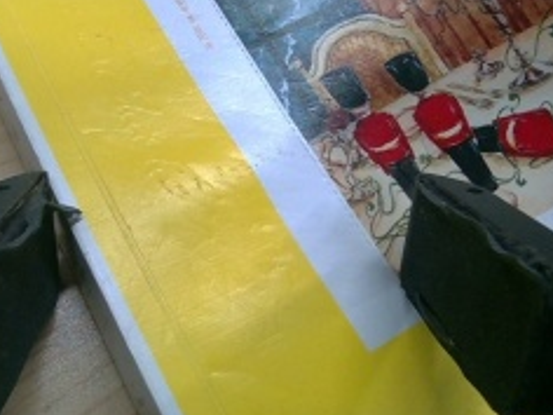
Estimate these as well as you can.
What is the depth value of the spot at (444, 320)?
8.9 cm
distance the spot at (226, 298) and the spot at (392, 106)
6.8 cm
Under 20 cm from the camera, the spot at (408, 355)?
yes
